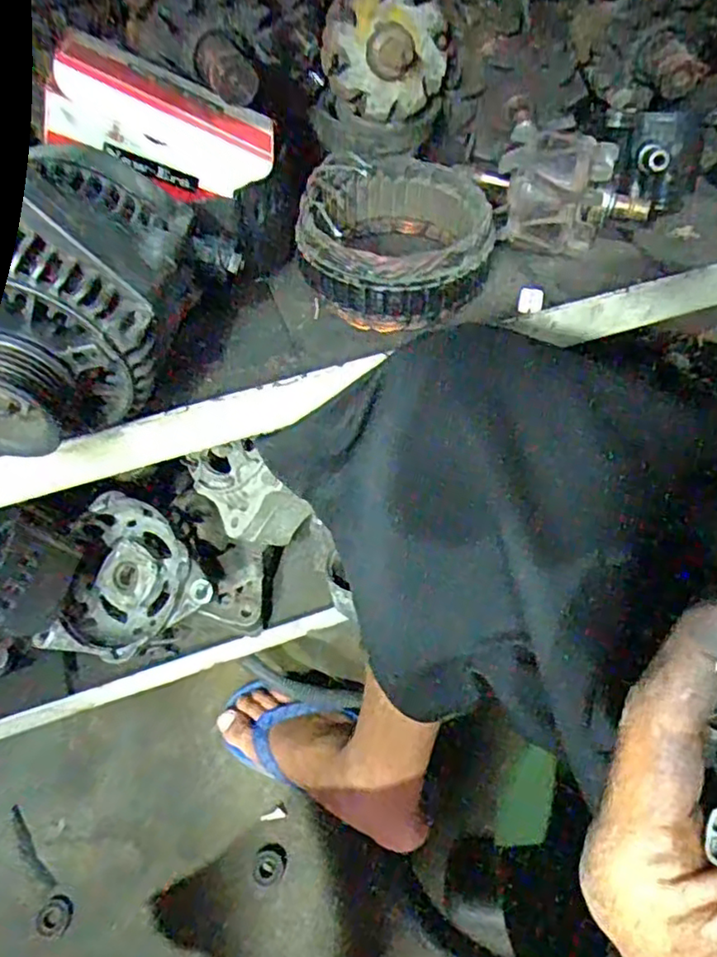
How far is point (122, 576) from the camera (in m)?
0.557
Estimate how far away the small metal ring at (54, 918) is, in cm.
62.5
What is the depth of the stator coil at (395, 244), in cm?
44.6
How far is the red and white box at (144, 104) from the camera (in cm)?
40.3
